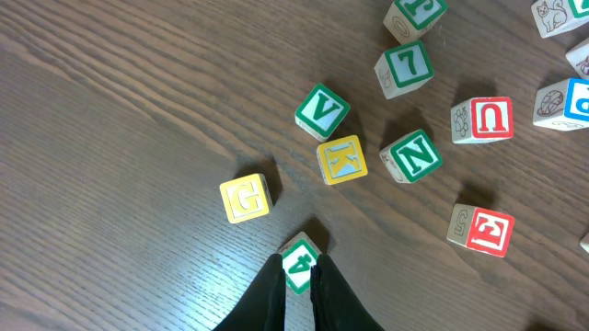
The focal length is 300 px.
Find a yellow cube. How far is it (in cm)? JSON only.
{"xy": [342, 164], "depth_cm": 21.4}
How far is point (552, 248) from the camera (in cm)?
23.8
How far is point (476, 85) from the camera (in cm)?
24.5
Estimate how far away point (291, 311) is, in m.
0.240
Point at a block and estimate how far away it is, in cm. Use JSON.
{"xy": [403, 69], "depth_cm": 21.6}
